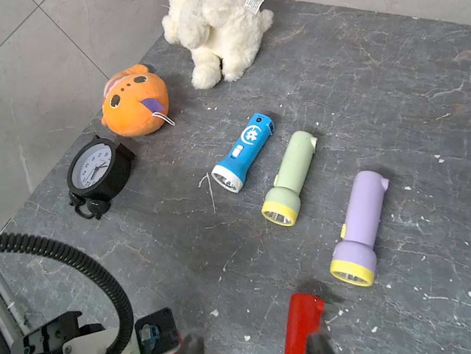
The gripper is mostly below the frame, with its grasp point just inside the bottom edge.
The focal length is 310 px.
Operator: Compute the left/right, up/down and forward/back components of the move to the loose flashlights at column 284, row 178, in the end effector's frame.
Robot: right: 32mm / down: 103mm / forward: 293mm
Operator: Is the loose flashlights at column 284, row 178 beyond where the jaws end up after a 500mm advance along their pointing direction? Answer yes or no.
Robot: no
